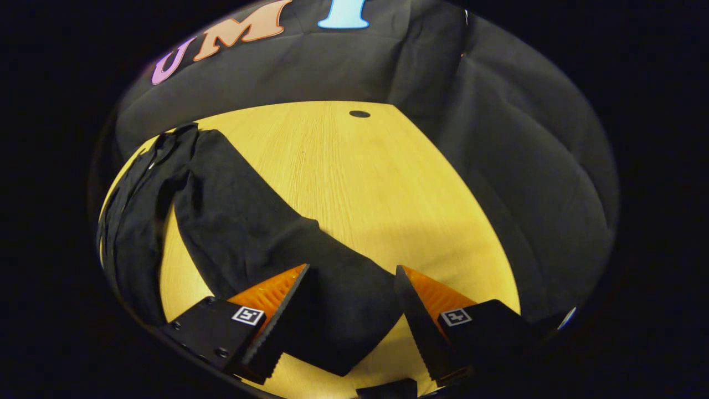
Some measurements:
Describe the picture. A fisheye view shows two gripper fingers with orange parts and square markers over a dark garment on a light wooden table, with dark cloth and colourful letters behind.
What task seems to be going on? Handling or folding a garment
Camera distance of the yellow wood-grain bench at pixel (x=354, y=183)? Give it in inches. 9.3 inches
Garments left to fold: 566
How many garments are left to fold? 566 garments
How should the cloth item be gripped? Gently pinch it by an edge
